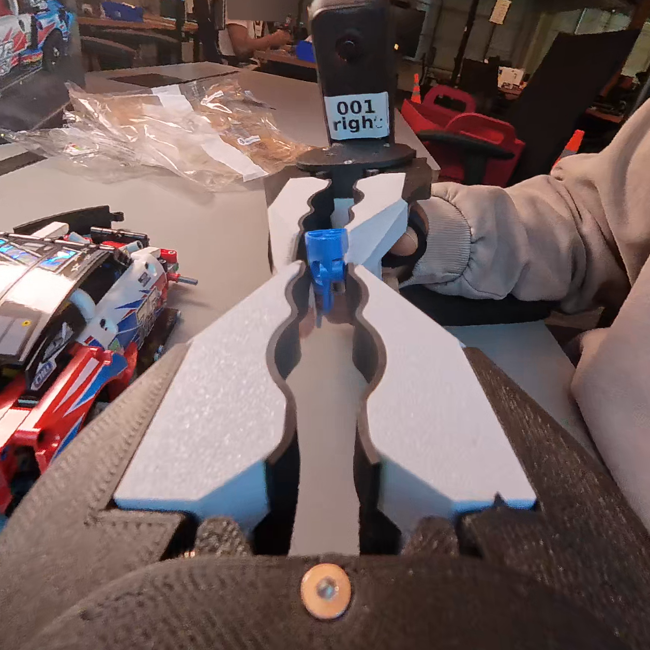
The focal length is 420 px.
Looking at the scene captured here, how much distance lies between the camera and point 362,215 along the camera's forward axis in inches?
7.06

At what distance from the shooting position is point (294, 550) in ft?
0.610

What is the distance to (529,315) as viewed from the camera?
1.244 ft

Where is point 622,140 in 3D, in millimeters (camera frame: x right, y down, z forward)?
(243, -153, 331)

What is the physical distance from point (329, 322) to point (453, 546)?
27.4 centimetres

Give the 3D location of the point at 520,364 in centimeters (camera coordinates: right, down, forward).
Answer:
(15.3, 2.9, 32.6)

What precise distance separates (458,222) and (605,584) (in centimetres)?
29.0

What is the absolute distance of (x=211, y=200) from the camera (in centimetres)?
50.1

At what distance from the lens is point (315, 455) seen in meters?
0.228

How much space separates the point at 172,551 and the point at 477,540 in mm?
43

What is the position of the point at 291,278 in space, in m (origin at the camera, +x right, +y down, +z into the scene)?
(-0.010, -0.014, 0.121)

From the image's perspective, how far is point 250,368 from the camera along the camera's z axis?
90 mm

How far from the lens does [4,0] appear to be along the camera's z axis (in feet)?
1.570

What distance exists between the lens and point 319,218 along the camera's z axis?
0.219 meters

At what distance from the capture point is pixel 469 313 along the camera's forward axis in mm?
354
